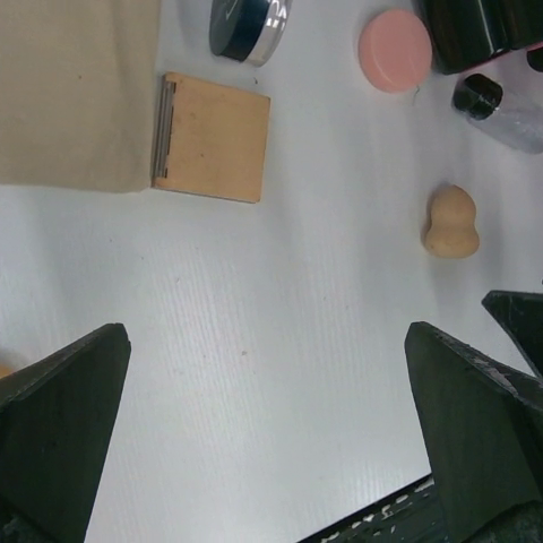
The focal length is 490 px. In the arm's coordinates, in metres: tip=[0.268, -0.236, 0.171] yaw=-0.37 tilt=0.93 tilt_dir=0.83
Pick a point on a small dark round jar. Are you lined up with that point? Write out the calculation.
Small dark round jar: pixel (247, 24)
Where the gripper would land if lowered vertically: (152, 294)
Gap right in the image ~ 0.039 m
Gap up in the image ~ 0.144 m
Image right, in the arm's axes = (cos(yaw), sin(yaw)) = (cos(-0.37), sin(-0.37)) = (0.932, -0.362)
Image up, in the arm's axes = (-sin(yaw), cos(yaw)) = (0.362, 0.932)
Move = gap right * image right + gap up * image up = 0.039 * (0.932, -0.362) + 0.144 * (0.362, 0.932) = (0.088, 0.120) m
Target = tip + move = (0.268, -0.236) + (0.088, 0.120) = (0.356, -0.116) m
Length of the move = sqrt(0.088**2 + 0.120**2) = 0.149 m
Lined up (within 0.02 m)? 0.149 >= 0.02, so no
